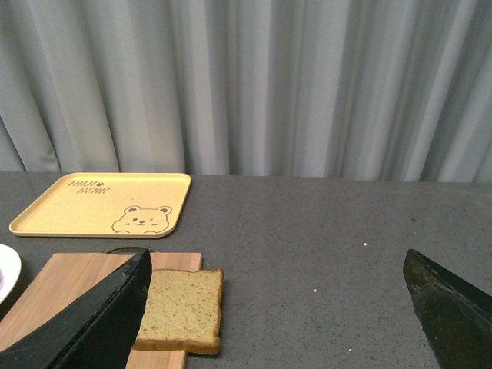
To center on the slice at column 181, row 307, the arm must translate left.
In the wrist camera frame, the gripper points at the slice at column 181, row 307 by going down.
Projected onto the approach axis, the distance from the fingertips to the slice at column 181, row 307 comes to 18.4cm.
